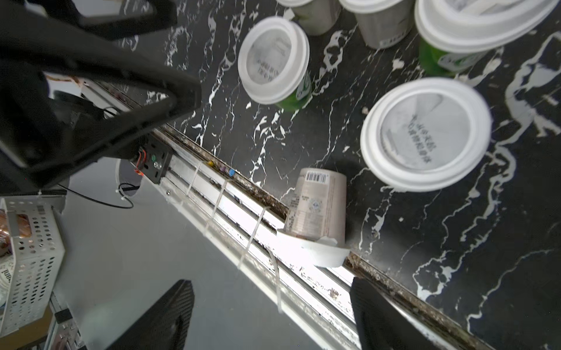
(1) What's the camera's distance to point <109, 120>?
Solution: 10.0 cm
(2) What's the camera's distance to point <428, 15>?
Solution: 13.5 cm
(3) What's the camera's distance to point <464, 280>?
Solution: 17.3 cm
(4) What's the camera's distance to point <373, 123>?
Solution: 14.7 cm
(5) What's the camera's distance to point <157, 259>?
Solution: 35.7 cm
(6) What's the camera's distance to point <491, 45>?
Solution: 12.4 cm
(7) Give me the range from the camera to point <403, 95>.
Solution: 14.0 cm
